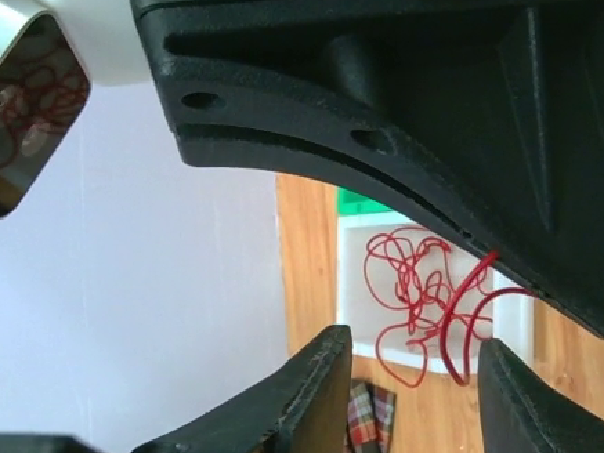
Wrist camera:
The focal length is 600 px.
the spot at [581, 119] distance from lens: 128 millimetres
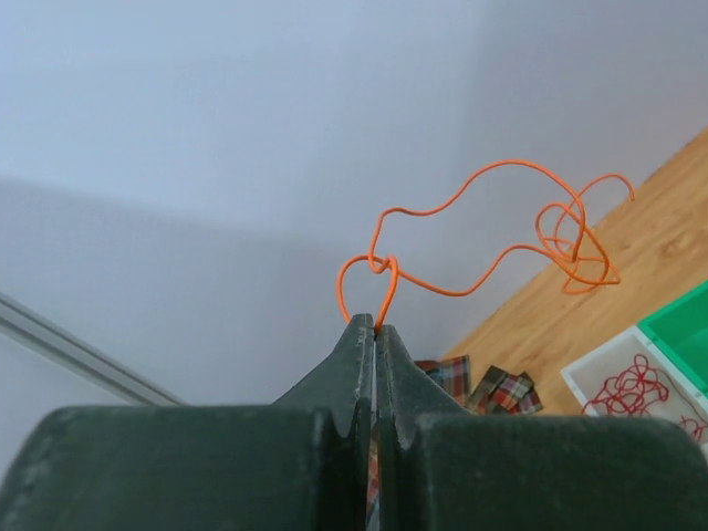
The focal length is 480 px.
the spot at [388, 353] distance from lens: 110 millimetres
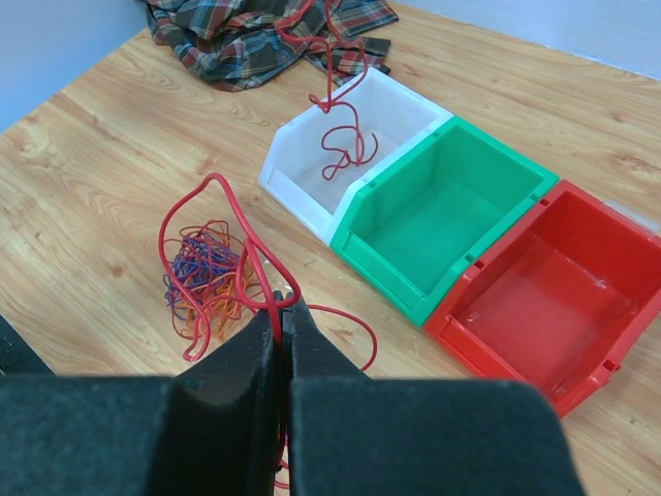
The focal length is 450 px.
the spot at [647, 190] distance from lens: 491 millimetres
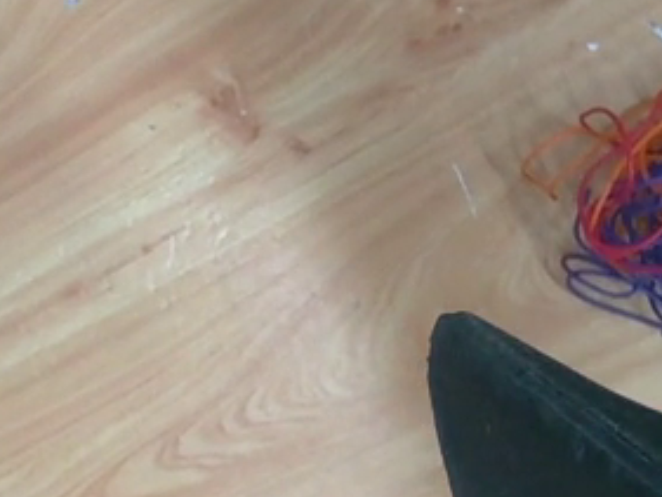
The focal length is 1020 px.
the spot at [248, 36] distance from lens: 408 millimetres
